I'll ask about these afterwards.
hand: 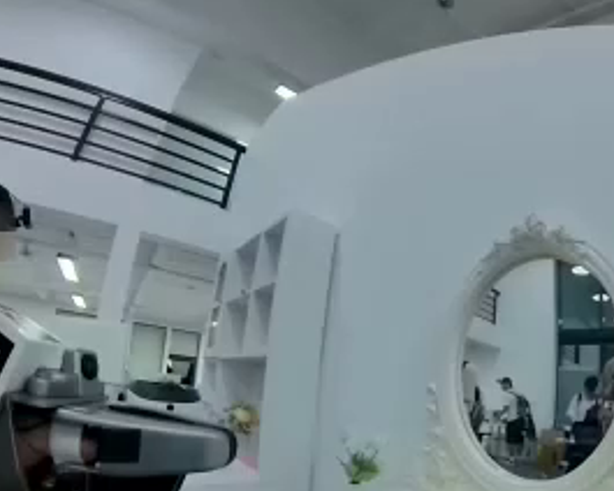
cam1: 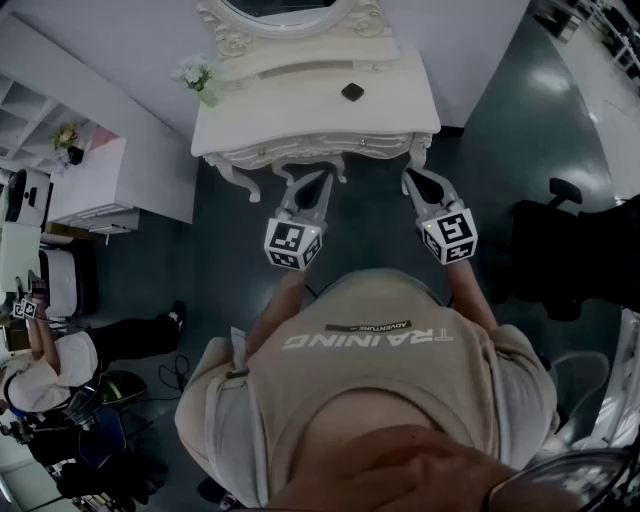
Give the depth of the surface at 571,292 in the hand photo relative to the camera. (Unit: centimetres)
Depth: 69.1 cm.

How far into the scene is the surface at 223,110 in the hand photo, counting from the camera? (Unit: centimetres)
Roughly 440.0 cm.

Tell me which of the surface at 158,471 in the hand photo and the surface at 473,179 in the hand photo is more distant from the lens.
The surface at 473,179 in the hand photo, by depth.

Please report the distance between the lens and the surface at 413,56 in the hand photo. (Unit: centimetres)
Somewhere near 185.1 cm.

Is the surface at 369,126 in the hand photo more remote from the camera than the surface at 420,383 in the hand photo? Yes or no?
Yes.

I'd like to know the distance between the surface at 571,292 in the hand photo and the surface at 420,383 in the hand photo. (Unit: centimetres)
I'd say 52.7 cm.

